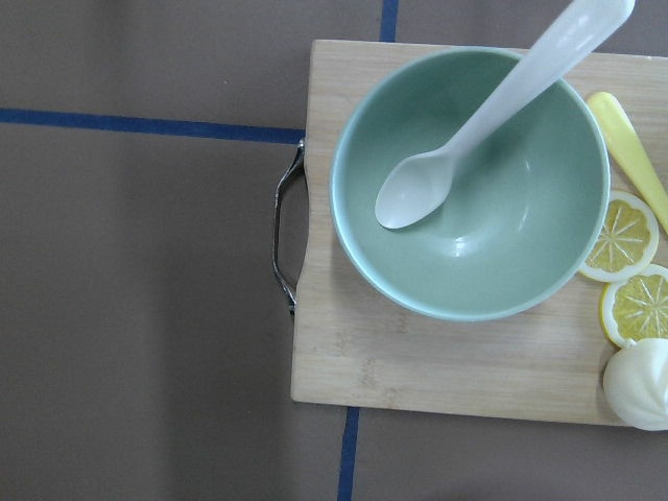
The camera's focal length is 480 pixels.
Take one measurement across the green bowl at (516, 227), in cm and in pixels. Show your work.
Physical size ≈ 13.7 cm
Opposite edges: (349, 118), (587, 252)
Size in the image = sqrt((587 - 349)^2 + (252 - 118)^2) = 273 px
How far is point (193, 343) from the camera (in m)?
0.340
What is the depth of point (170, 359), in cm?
34.1
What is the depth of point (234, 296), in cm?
33.6
